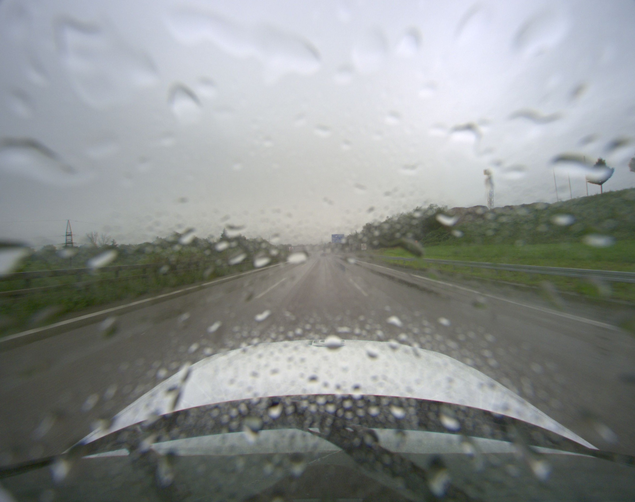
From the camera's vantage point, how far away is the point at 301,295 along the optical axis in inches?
324

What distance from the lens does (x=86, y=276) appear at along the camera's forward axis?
7.94m

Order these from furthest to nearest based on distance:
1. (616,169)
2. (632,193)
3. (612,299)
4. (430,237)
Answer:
(430,237) > (616,169) > (632,193) > (612,299)

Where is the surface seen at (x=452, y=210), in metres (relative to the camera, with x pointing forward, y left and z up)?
(73.92, -40.62, 11.88)

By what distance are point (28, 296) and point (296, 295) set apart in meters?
6.75

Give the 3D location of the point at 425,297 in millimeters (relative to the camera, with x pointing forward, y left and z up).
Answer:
(7551, -3290, -1500)

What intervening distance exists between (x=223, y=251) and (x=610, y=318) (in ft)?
68.3

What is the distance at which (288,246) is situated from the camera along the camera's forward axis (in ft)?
211

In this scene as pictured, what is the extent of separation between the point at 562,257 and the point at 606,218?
2099 cm

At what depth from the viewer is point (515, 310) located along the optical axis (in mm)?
5625

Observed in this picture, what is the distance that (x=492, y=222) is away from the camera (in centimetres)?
4803

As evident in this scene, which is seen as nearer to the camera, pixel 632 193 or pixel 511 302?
pixel 511 302

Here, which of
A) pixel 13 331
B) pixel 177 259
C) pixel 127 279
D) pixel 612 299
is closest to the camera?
pixel 13 331

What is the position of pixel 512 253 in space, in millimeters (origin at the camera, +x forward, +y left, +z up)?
(18100, -14534, -286)

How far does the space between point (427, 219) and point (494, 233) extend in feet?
73.1

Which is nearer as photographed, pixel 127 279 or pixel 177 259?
pixel 127 279

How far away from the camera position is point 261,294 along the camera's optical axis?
864 centimetres

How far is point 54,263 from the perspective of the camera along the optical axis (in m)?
8.21

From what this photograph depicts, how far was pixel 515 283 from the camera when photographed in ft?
34.5

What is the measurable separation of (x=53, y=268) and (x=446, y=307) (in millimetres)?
12486

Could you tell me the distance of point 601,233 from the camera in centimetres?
2410

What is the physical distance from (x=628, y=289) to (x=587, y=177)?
43.7 m

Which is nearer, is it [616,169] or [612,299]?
[612,299]
